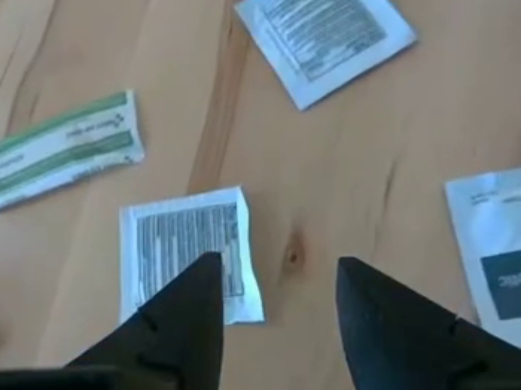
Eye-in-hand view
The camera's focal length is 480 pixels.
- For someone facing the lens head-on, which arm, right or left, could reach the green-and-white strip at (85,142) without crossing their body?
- Right.
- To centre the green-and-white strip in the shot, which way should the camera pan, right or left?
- Left.
